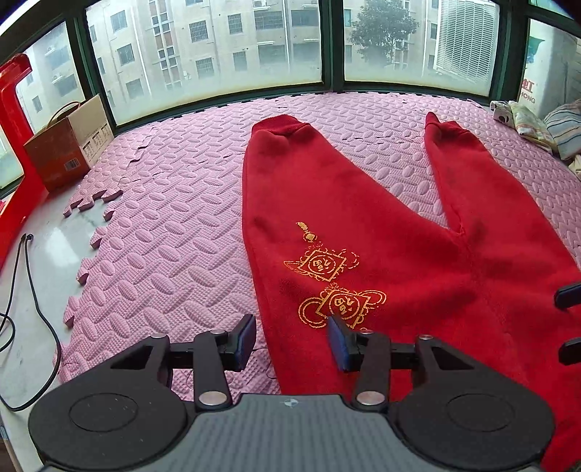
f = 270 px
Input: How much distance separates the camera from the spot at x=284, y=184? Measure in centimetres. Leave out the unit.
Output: 28.5
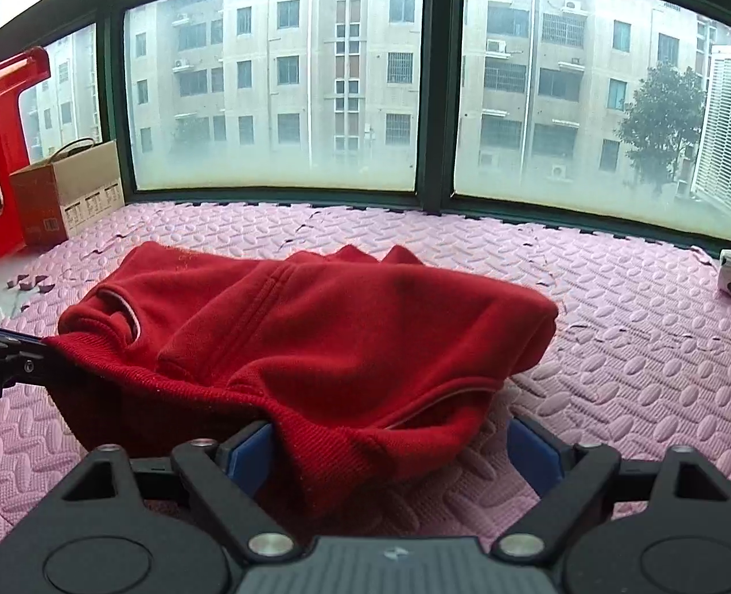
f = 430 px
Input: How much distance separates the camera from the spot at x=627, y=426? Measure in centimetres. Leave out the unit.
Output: 22.9
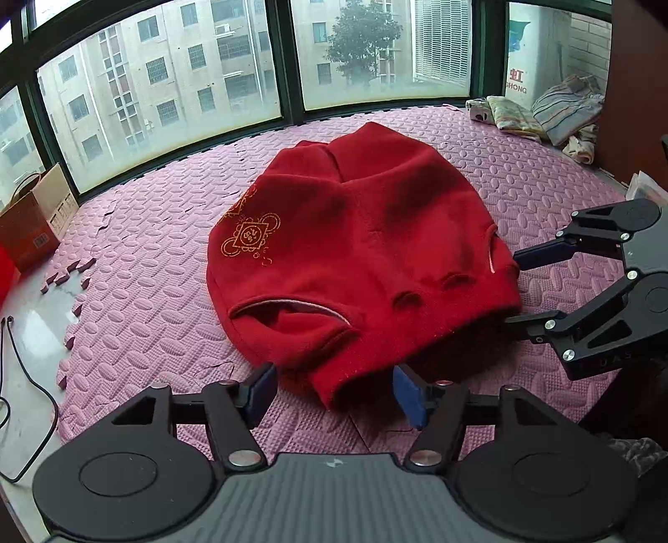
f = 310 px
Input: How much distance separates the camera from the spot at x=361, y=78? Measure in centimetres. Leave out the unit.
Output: 67.0
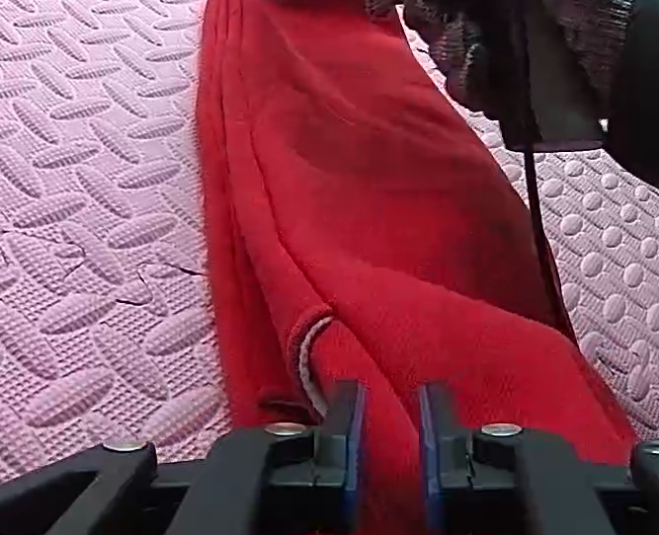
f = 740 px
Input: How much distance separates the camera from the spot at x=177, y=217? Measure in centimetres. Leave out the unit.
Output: 30.9
